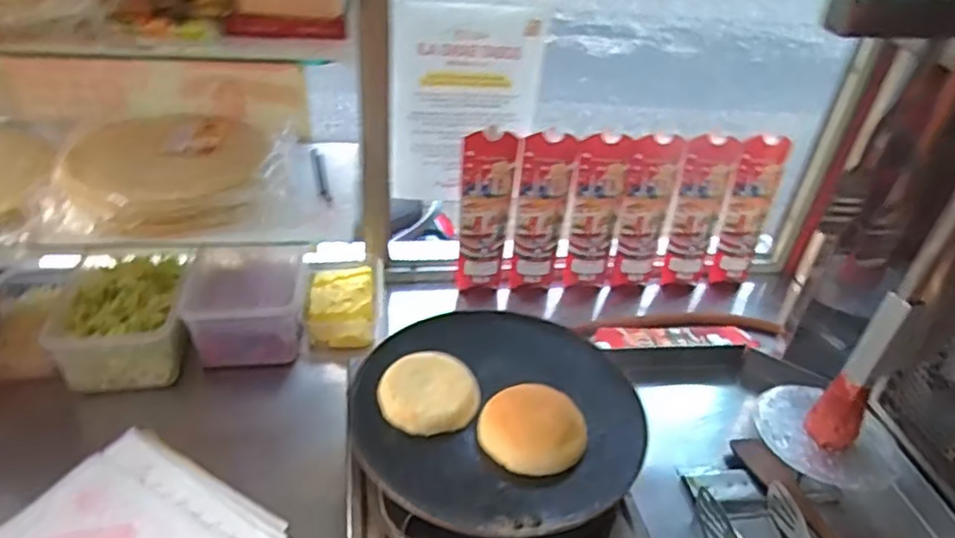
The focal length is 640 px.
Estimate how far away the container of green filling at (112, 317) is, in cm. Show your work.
Endpoints: (39, 336), (186, 336)
Actual size: about 20.0 cm
Apparent size = 186 - 39 = 147 px
Distance from the camera = focal length * actual size / apparent size = 640 * 20.0 / 147 = 87.1 cm
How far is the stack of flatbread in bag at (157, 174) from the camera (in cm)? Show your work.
Endpoints: (52, 179), (285, 167)
Actual size: about 27.8 cm
Apparent size = sqrt((285 - 52)^2 + (179 - 167)^2) = 233 px
Distance from the camera = focal length * actual size / apparent size = 640 * 27.8 / 233 = 76.4 cm
